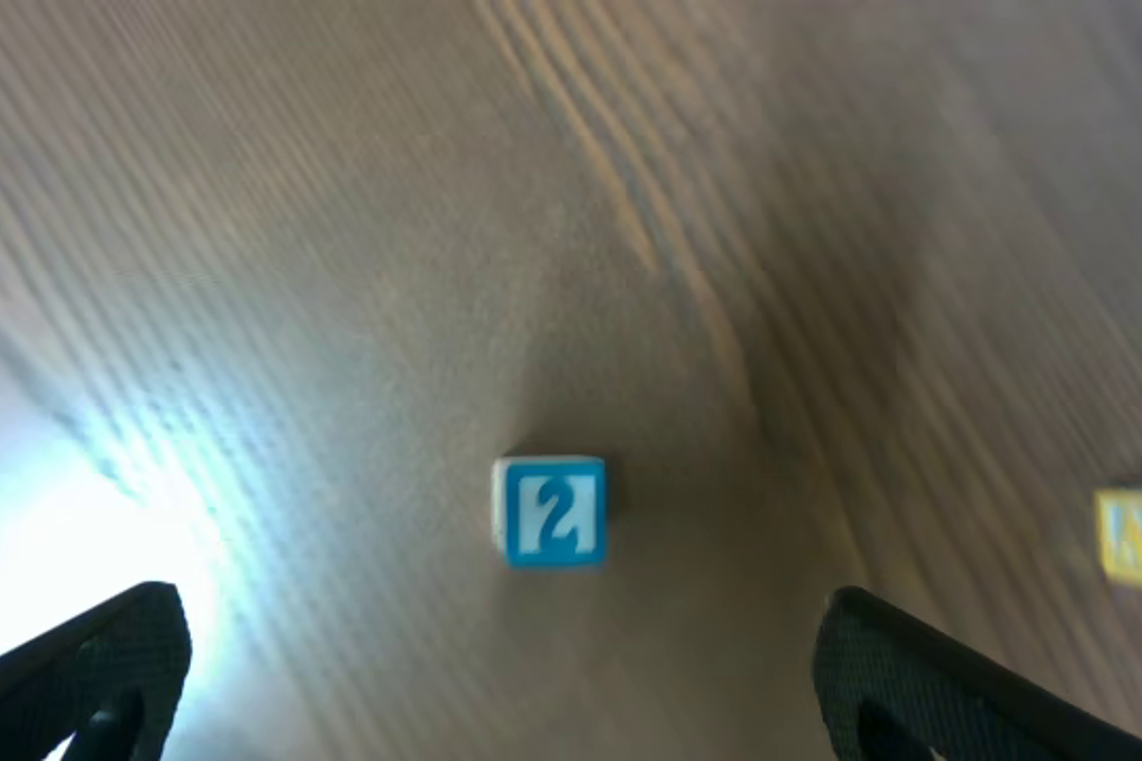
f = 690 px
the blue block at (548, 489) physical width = 3.2 cm.
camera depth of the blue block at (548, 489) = 20.0 cm.
